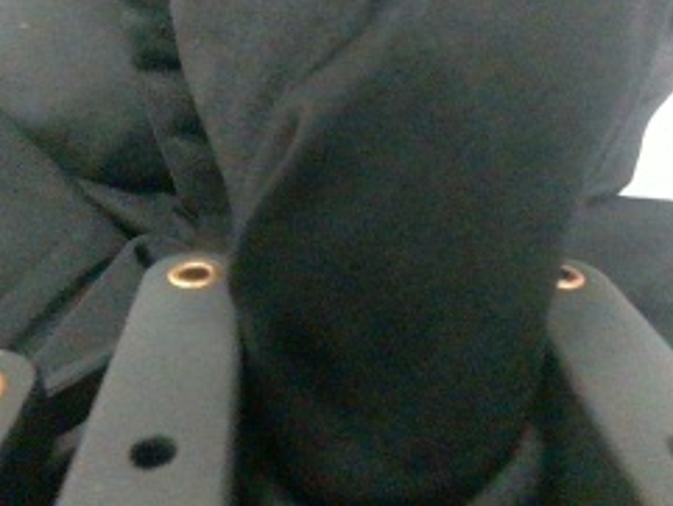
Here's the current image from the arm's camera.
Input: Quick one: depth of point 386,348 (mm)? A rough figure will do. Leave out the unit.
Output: 67
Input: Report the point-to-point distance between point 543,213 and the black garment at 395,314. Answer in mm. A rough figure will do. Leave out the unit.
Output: 20
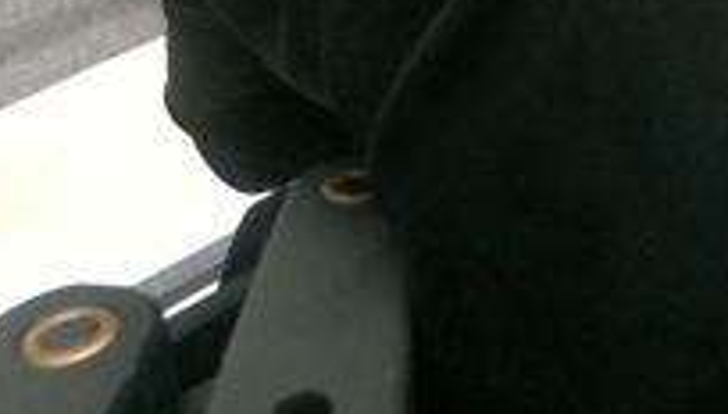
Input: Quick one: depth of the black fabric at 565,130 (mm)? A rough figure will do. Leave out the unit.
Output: 63
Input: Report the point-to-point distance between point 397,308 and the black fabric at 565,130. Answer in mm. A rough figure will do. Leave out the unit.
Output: 22
